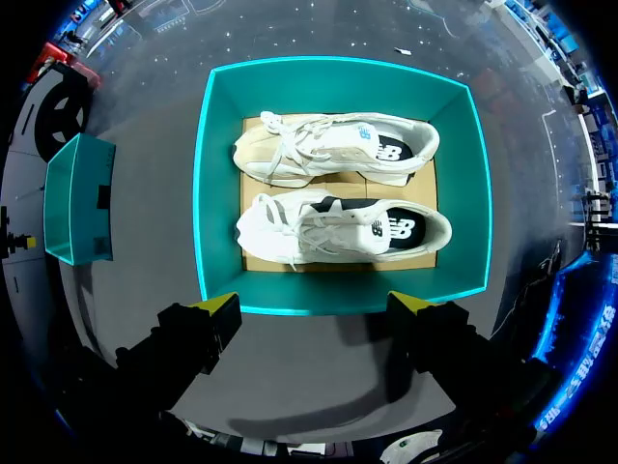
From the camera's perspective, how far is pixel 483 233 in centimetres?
21.1

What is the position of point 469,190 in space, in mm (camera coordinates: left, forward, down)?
(-232, 238, -47)

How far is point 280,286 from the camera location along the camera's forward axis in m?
0.265

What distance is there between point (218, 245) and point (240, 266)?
0.294 ft

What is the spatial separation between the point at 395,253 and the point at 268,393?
424mm

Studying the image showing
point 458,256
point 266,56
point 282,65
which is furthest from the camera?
point 266,56

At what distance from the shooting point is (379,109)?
0.996ft

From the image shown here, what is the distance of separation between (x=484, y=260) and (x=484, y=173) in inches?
4.67

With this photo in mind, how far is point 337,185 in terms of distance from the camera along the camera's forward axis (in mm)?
329

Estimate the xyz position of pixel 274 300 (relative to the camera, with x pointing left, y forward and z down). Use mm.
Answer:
(45, 221, 89)

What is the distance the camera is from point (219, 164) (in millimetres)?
244

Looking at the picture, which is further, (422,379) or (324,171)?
(422,379)

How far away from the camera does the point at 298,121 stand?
0.789 feet

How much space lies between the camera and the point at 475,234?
227mm

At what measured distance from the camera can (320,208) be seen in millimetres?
259

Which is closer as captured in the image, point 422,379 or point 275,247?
point 275,247

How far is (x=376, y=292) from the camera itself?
0.240 meters

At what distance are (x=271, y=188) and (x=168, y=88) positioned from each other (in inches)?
15.26

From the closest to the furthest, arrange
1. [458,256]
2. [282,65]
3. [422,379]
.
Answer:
[282,65], [458,256], [422,379]

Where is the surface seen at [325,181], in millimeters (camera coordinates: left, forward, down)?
(-20, 328, -67)

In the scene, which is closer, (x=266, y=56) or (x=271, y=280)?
(x=271, y=280)

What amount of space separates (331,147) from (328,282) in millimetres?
181

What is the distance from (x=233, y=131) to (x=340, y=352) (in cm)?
43.8
